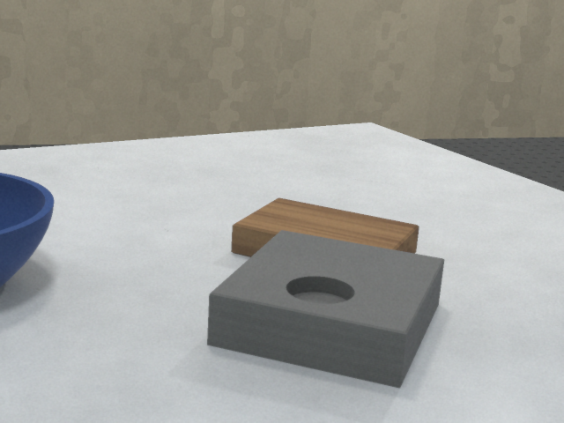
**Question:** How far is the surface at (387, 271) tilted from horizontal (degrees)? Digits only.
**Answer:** 0

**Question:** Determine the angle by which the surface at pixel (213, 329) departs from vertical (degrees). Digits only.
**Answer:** 0

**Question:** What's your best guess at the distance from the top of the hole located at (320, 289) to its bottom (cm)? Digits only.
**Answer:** 0.5

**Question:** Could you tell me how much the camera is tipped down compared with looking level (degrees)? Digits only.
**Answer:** 18

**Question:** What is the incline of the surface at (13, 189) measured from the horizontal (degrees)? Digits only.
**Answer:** 78

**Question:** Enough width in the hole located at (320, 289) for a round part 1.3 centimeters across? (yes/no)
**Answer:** Yes

